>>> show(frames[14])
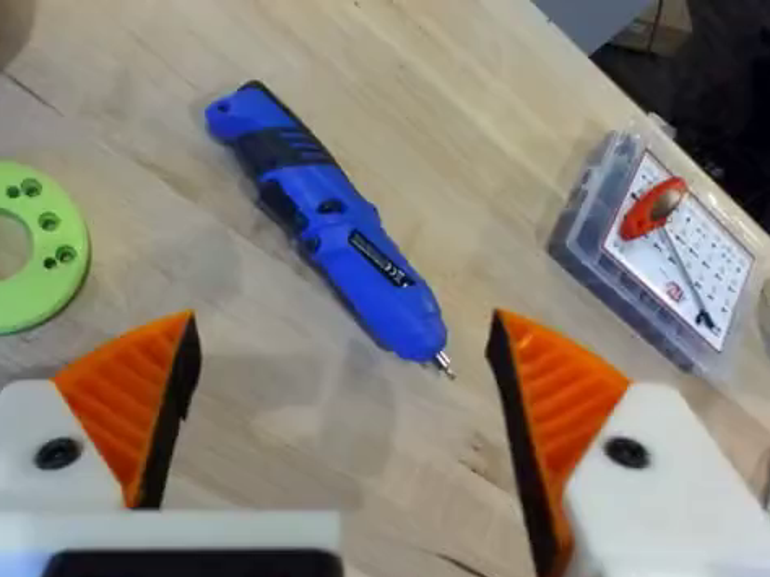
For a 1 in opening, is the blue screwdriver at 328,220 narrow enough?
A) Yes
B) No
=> B
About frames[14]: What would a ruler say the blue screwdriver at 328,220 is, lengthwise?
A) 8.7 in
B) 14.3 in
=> A
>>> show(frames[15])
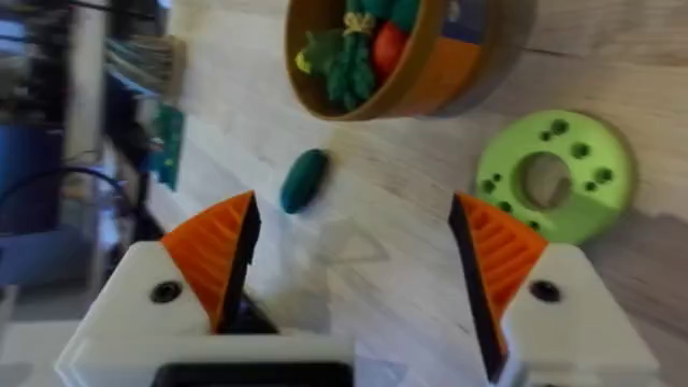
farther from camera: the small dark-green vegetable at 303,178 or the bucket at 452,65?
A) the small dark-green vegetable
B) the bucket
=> A
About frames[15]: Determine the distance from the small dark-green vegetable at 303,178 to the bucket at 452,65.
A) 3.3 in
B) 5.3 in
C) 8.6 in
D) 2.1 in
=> C
